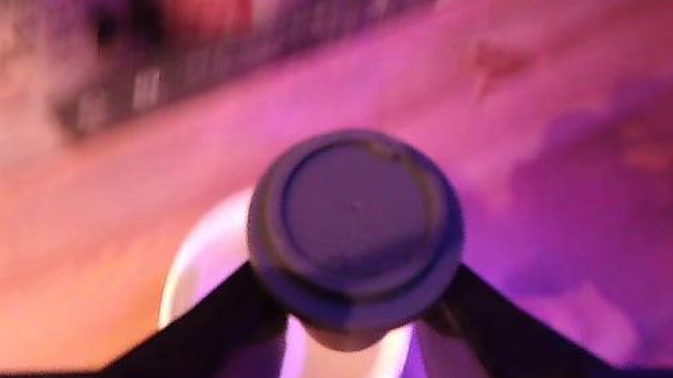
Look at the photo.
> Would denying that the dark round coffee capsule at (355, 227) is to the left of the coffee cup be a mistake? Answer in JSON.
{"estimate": "no"}
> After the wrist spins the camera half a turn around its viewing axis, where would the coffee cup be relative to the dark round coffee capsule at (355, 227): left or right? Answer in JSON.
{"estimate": "right"}
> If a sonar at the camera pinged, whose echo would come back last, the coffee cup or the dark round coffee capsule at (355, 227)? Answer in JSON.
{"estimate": "the coffee cup"}
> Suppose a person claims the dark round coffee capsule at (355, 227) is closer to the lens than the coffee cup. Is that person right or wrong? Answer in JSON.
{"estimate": "right"}
